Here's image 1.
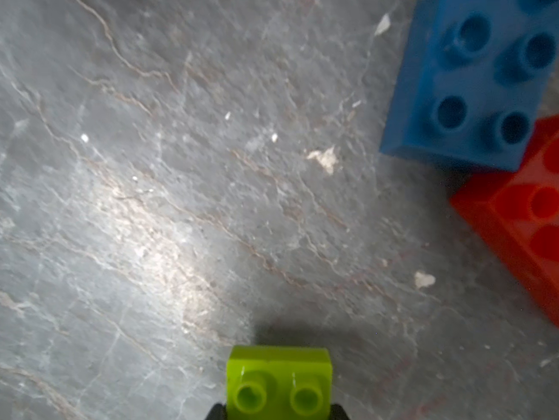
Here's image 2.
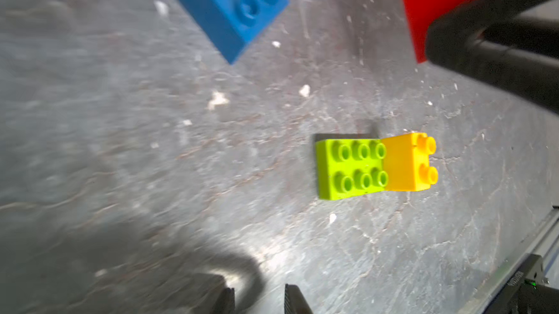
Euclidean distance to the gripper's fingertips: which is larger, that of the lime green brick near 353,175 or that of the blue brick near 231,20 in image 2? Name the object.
blue brick

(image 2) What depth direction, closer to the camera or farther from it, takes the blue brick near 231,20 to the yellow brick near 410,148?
farther

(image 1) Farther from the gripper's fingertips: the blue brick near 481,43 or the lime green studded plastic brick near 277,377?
blue brick

